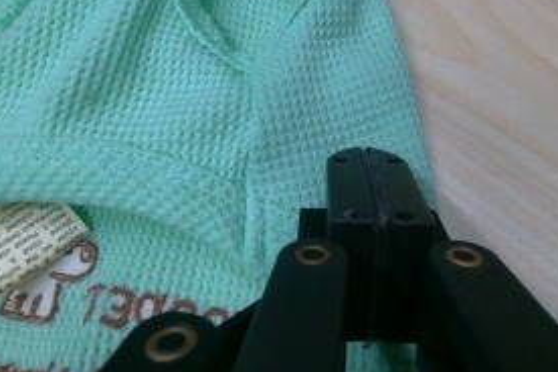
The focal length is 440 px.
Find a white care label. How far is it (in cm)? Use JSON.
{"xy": [3, 241], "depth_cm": 9.2}
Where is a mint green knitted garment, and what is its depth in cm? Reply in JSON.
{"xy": [166, 61], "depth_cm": 11.5}
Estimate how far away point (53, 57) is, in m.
0.111
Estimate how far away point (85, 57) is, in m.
0.105
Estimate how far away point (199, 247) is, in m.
0.091
